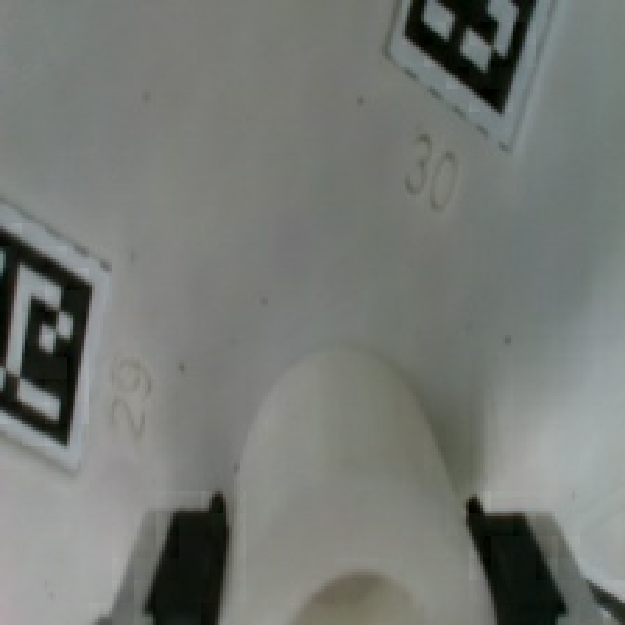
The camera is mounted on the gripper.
Measured from the camera, point [238, 76] is 3.7 inches away.
The z-distance from the camera to point [358, 126] is 3.8 inches.
The camera is separated from point [511, 196] by 4.0 inches.
Point [595, 76] lies at roughly 3.8 inches from the camera.
The scene depth at point [177, 54] is 3.6 inches.
From the look of it, point [12, 347] is 3.9 inches from the camera.
